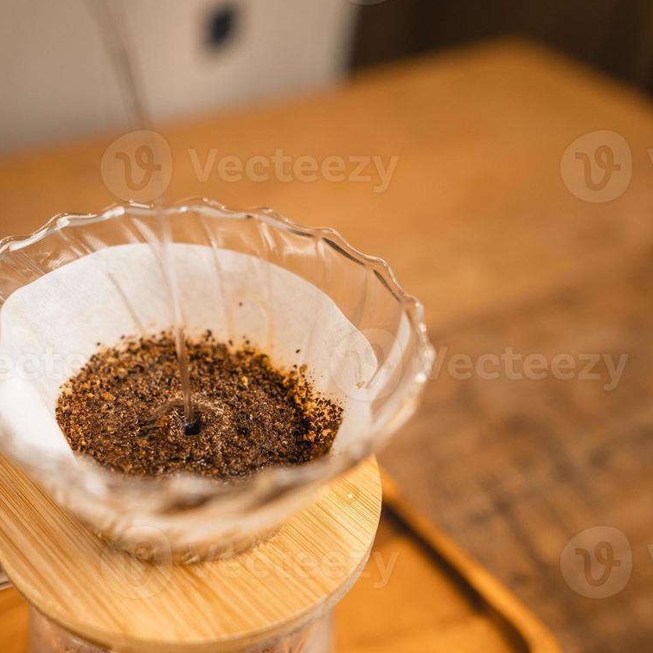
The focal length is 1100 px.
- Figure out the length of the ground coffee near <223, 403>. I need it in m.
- 0.076 m
